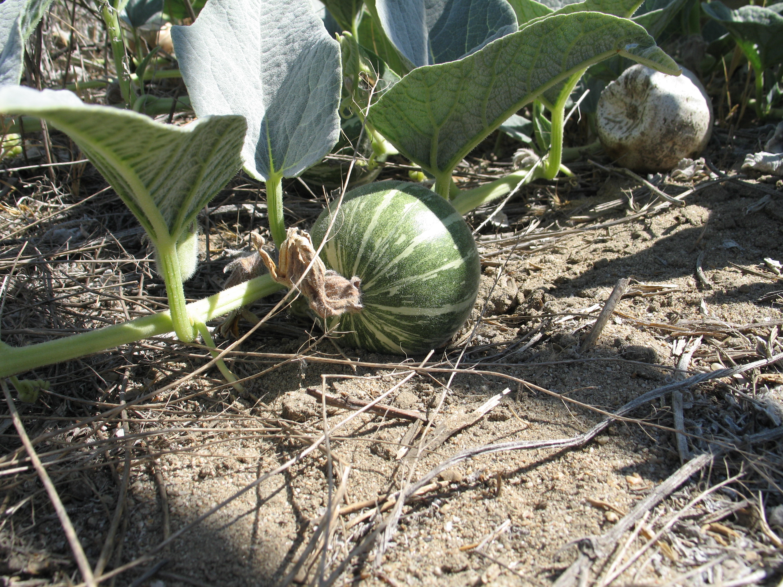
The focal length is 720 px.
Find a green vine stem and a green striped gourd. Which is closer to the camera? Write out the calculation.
Green vine stem: at (559, 127), depth: about 42.4 cm
Green striped gourd: at (401, 267), depth: about 32.3 cm
Depths: 32.3 < 42.4
Closer: green striped gourd
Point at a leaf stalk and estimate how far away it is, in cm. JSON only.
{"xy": [275, 209], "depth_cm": 35.5}
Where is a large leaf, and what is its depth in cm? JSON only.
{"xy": [499, 83], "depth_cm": 34.4}
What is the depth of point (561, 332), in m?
0.351
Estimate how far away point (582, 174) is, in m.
0.517
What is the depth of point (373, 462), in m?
0.284
